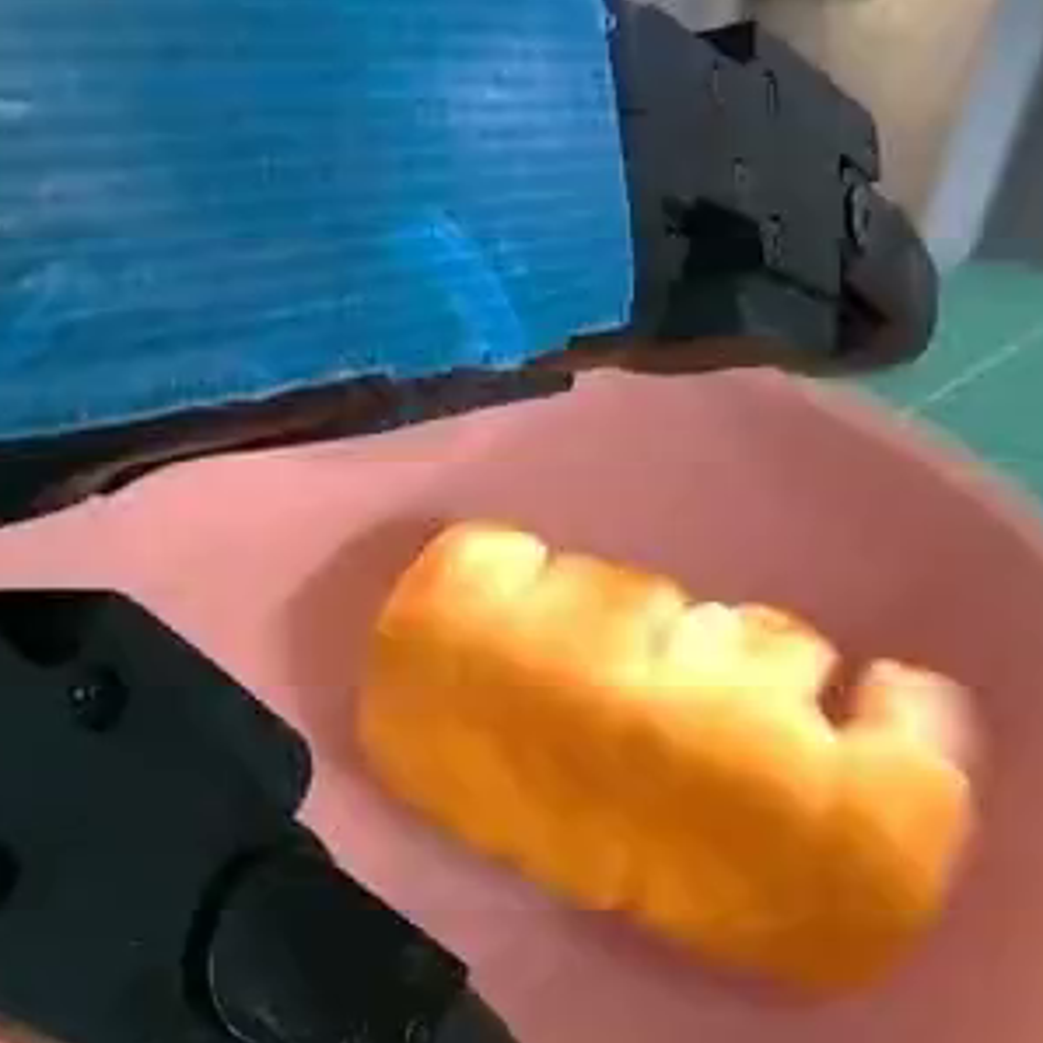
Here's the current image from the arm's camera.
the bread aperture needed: 5.9 cm
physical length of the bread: 10.9 cm
